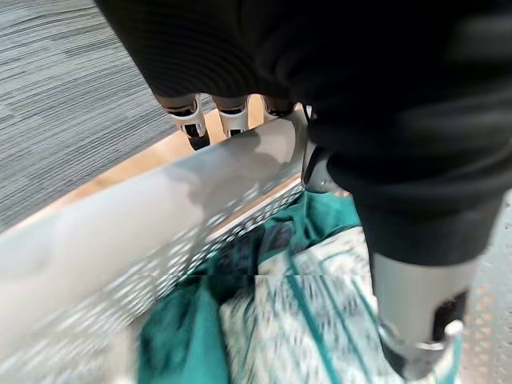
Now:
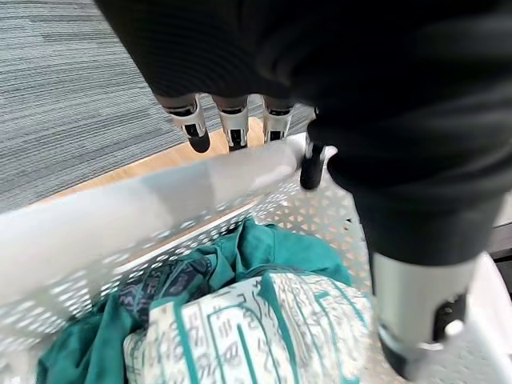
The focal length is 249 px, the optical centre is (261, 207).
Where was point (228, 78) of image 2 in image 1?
on the gripper
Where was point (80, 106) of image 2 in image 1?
[108, 112]
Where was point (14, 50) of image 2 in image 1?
[42, 71]
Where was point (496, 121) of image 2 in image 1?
on the gripper
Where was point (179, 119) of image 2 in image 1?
on the gripper
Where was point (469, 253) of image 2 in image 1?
on the gripper
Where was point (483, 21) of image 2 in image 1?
on the gripper
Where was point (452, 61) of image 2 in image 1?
on the gripper
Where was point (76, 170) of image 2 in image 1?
hidden
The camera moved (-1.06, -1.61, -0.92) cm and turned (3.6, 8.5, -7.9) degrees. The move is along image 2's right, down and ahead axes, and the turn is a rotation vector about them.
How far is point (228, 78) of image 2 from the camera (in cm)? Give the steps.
In image 1: it moves with the camera, so can't triangulate
Depth: about 7.1 cm
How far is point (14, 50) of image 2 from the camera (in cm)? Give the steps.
In image 1: (42, 71)
Lens distortion: too large to triangulate
Depth: about 55.0 cm
